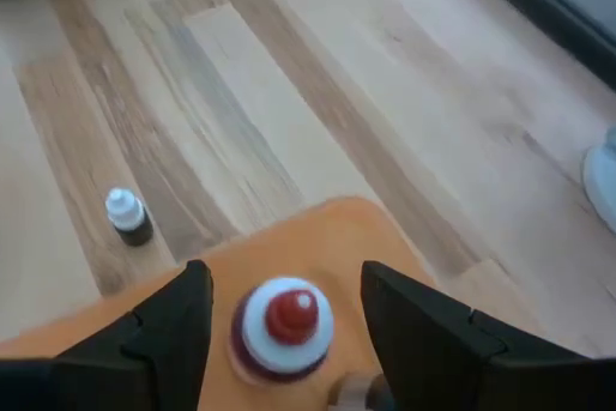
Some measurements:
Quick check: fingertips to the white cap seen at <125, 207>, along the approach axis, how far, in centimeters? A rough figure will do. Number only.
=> 8
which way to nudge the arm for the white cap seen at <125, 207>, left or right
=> left
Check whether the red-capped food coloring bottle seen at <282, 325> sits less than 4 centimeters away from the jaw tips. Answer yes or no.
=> yes
